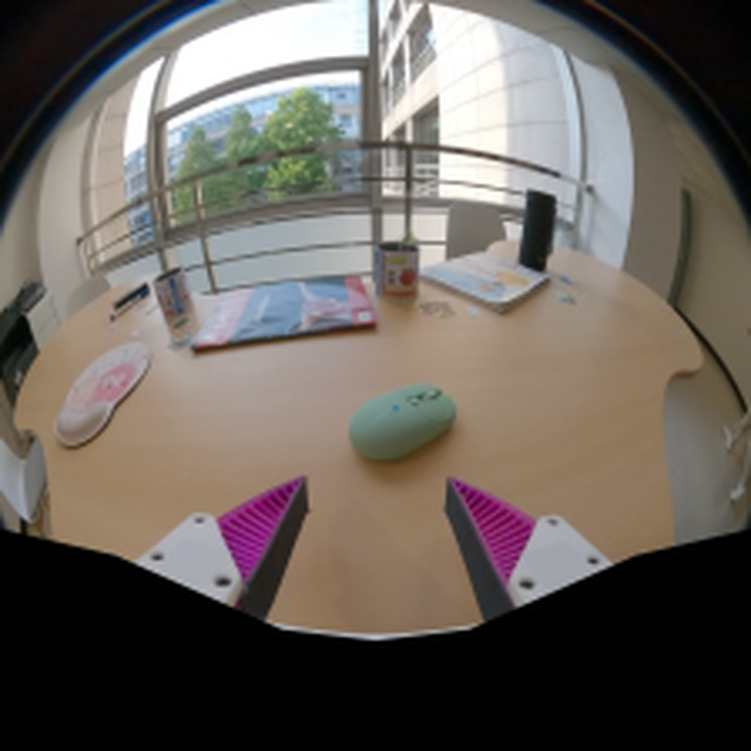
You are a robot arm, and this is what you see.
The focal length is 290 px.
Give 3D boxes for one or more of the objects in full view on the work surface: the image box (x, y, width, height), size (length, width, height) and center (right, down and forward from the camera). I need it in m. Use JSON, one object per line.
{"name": "green computer mouse", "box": [349, 382, 107, 77], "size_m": [0.087, 0.050, 0.034], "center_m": [0.024, 0.043, 0.247]}

